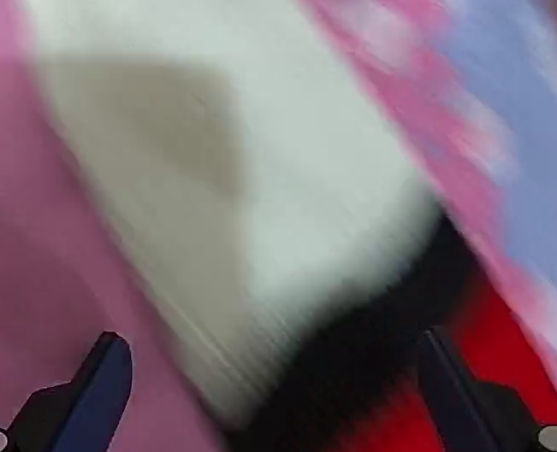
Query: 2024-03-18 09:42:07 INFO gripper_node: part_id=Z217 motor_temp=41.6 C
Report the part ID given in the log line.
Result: The part ID is Z217.
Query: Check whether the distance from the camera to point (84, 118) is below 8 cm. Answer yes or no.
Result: No
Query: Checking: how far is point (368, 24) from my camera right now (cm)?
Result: Roughly 21.5 cm
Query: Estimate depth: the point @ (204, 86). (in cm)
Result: Roughly 16.0 cm
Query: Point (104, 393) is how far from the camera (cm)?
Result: Roughly 9.7 cm
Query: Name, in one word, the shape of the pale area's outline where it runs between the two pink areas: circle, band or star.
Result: Band
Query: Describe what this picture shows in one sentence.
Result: A blurry close-up shows what looks like fabric with white, black and red bands lying between a plain pink area and a pink, blue and white patterned one, with the dark tips of a gripper at the bottom edge.
